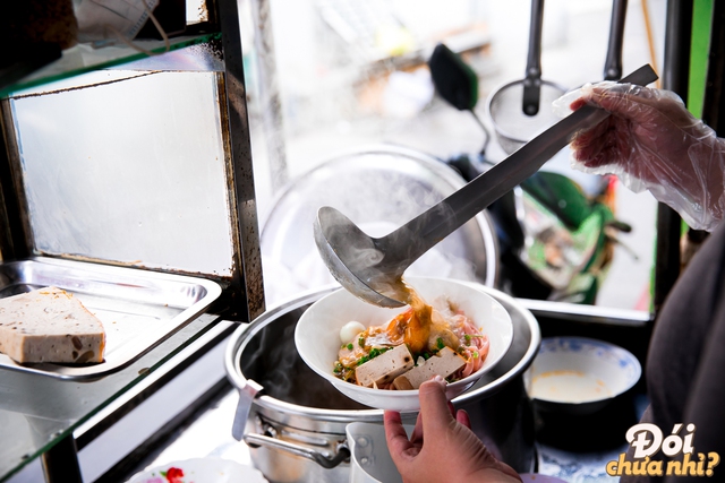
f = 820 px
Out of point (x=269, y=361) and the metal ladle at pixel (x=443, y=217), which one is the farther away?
point (x=269, y=361)
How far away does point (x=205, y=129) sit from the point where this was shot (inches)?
29.0
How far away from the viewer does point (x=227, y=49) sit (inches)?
27.8
